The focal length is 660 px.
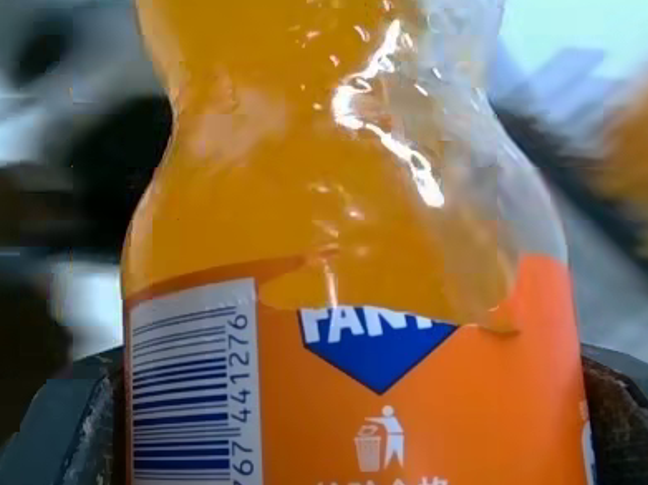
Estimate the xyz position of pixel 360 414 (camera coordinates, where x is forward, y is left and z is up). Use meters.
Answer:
(0.063, -0.004, -0.017)

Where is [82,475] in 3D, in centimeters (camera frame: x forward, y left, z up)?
(6.7, 2.6, -2.5)

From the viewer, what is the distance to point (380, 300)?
0.067 meters

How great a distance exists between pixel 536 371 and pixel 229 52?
0.188ft

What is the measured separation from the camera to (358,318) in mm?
66

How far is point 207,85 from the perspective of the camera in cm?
9.1

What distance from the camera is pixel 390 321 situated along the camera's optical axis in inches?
2.62

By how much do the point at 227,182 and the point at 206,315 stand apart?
0.017m

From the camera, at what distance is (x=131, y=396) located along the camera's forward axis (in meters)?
0.077

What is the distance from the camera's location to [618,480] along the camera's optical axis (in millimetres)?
76

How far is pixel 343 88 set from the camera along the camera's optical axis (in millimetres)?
82

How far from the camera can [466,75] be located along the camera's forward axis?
0.309 feet

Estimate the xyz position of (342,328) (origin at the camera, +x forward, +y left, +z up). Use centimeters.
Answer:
(6.6, -0.2, -0.9)

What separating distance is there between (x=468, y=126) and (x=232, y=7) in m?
0.036

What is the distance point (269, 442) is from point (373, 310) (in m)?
0.017

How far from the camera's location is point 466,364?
68mm

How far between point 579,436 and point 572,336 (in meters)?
0.012

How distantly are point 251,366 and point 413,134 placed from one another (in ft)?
0.112
